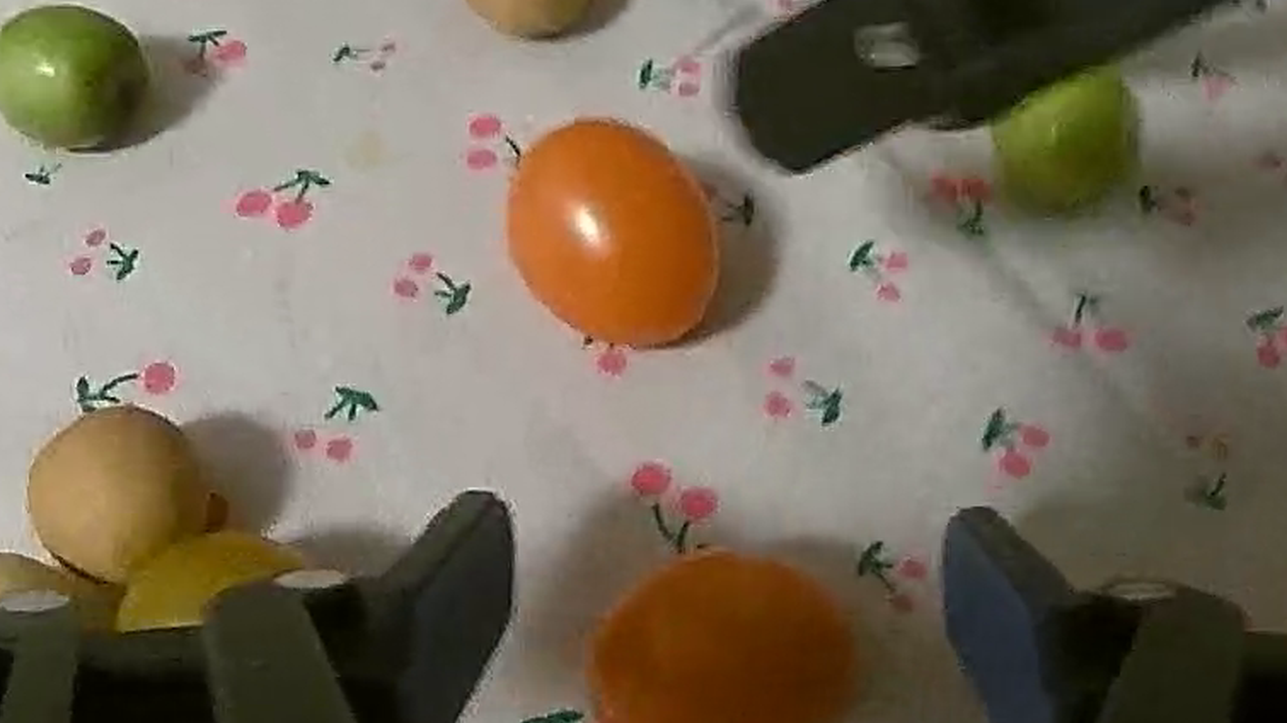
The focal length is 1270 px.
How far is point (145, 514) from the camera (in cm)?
16.1
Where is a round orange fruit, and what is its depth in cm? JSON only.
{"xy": [725, 689], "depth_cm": 15.4}
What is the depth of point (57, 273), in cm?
20.4
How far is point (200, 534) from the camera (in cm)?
16.7
